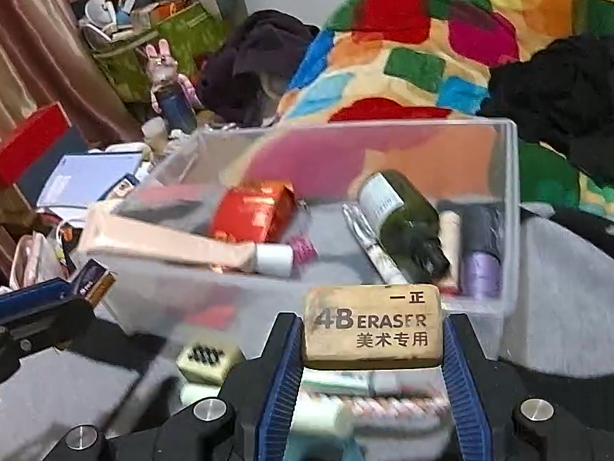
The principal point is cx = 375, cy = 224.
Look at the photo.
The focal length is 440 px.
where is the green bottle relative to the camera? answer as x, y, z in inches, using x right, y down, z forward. (0.8, 0.0, 10.5)
